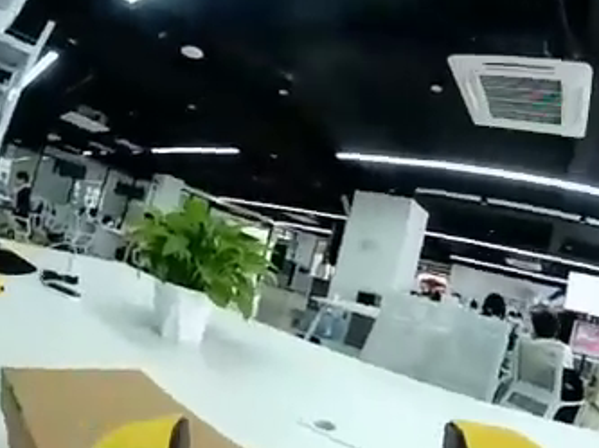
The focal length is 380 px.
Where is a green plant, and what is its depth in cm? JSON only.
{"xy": [191, 247], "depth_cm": 81.7}
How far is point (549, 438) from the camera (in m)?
0.661
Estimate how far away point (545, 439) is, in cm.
64.8
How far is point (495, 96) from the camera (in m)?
2.233
